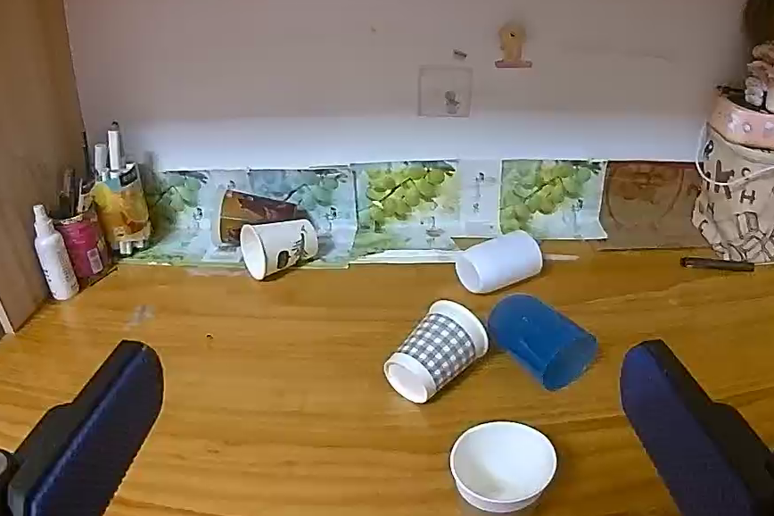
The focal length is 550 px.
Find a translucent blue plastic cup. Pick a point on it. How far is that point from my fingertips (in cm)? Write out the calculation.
Where the fingertips would meet: at (385, 329), depth ~ 13.1 cm
Translucent blue plastic cup: at (542, 338), depth ~ 47.7 cm
Forward = object depth - fingertip depth = 47.7 - 13.1 = 34.6 cm
Right of the fingertips ~ 14.3 cm
Down from the fingertips ~ 10.5 cm
Total distance = sqrt(forward**2 + right**2 + down**2) = sqrt(34.6**2 + 14.3**2 + 10.5**2) = 38.9 cm
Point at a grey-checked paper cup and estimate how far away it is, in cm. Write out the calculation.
Position in the image: (438, 360)
Edge pixels: (396, 392), (474, 314)
Size in pixels = sqrt((474 - 396)**2 + (392 - 314)**2) = 110 px
Physical size ~ 10.2 cm
Distance = focal length * physical size / size in pixels = 550 * 10.2 / 110 = 51.0 cm
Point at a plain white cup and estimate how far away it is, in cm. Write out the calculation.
Position in the image: (499, 260)
Edge pixels: (459, 278), (540, 247)
Size in pixels = sqrt((540 - 459)**2 + (278 - 247)**2) = 87 px
Physical size ~ 10.4 cm
Distance = focal length * physical size / size in pixels = 550 * 10.4 / 87 = 65.7 cm
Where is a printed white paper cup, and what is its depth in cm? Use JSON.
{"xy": [276, 246], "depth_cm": 66.5}
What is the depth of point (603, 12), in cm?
65.8
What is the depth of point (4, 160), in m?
0.56
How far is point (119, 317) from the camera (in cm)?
60.4
